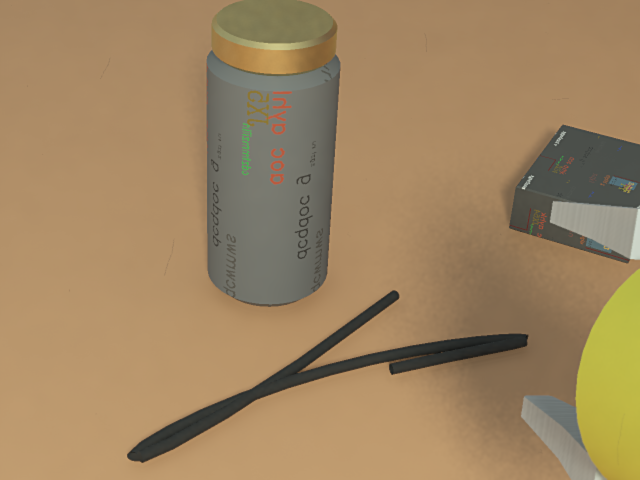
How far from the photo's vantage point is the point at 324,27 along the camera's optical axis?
0.50 meters

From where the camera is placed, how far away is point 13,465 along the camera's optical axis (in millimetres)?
467

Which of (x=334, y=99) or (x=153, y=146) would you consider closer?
(x=334, y=99)

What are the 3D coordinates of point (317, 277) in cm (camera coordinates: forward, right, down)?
(56.4, -0.1, 1.8)

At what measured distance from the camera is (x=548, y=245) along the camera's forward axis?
2.044ft

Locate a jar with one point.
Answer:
[270,149]

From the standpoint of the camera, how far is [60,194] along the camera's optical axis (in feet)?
2.11

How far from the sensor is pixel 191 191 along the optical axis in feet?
2.14

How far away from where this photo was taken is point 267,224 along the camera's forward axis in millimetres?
532

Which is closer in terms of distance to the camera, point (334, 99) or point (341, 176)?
point (334, 99)

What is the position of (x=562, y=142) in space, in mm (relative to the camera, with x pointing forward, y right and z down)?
(664, 139, -56)

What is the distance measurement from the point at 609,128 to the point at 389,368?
0.29m

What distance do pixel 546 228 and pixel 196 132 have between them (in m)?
0.22

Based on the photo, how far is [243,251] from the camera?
21.35 inches

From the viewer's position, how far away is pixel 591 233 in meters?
0.30

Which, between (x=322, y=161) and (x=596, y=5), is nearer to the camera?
(x=322, y=161)

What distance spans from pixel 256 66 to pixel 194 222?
15.4cm

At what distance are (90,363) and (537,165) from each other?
27.0cm
